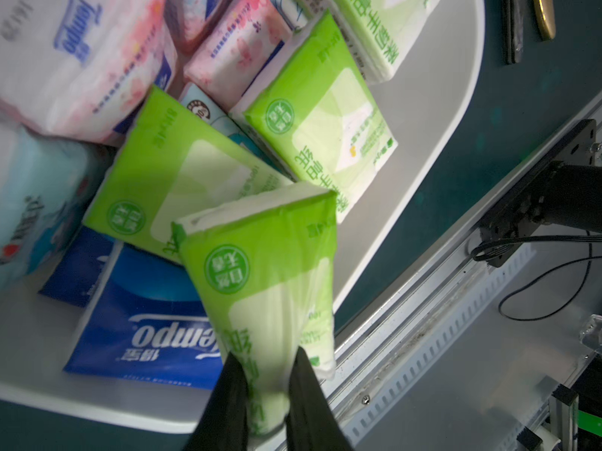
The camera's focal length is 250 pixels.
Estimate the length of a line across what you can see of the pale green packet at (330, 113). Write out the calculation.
True span ≈ 7.3 cm
Opposite edges: (272, 59), (383, 164)
Span in pixels = sqrt((383 - 272)^2 + (164 - 59)^2) = 153 px
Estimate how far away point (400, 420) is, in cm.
30.6
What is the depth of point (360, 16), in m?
0.111
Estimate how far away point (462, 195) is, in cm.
25.4
